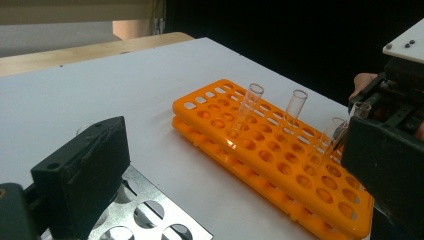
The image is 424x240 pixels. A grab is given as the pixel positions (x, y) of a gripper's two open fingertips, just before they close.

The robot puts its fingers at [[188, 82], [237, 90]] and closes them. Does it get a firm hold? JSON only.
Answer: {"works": false, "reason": "misses"}

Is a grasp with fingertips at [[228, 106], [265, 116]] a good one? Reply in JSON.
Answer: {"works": true}

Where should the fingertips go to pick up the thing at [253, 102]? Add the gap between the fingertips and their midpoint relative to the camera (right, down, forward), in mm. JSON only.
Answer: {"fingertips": [[232, 111], [258, 109]], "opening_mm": 32, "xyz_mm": [36, -10, 230]}

